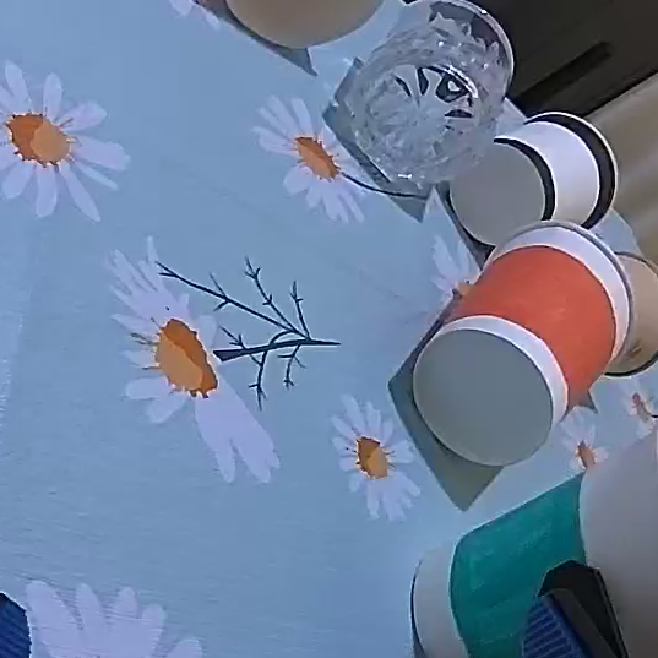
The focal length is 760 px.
Would pulling the black-and-white cup at (553, 170) to the right bring it closer to the centre of the photo? no
Suppose the black-and-white cup at (553, 170) and the orange-banded cup at (525, 342) traded spots. Would the black-and-white cup at (553, 170) then be farther from the camera than the orange-banded cup at (525, 342)? no
To push the orange-banded cup at (525, 342) off the nearer of the photo's left and right edges, which side of it do I poke, right or left? left
If I push the orange-banded cup at (525, 342) from its left side, will it move away from the centre or toward the centre of the photo? away from the centre
A laser rangefinder at the camera fires one pulse that strikes both the black-and-white cup at (553, 170) and the orange-banded cup at (525, 342). Does the reflection off the black-and-white cup at (553, 170) come back later? yes
